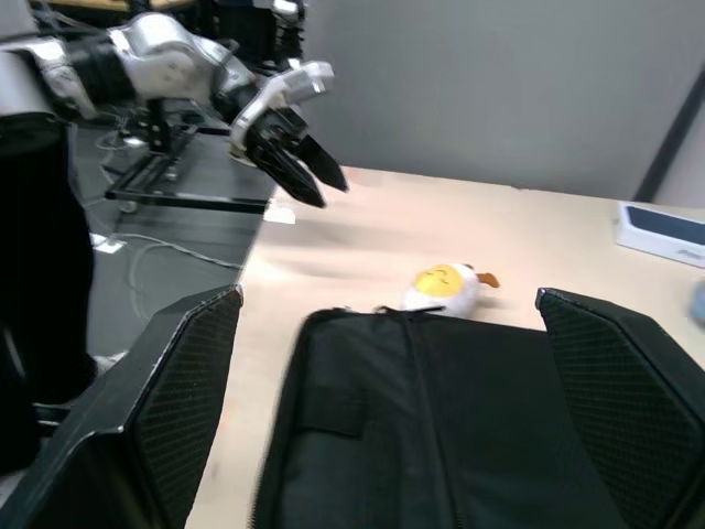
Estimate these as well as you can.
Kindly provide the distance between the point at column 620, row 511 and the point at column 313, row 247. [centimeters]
42.9 cm or so.
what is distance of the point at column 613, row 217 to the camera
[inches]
Estimated at 26.6 in.
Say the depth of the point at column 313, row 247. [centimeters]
Maybe 48.8 cm.
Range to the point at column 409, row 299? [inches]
Approximately 16.1 in.
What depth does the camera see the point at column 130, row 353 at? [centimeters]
6.8 cm.
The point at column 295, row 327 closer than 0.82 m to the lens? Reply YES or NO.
YES
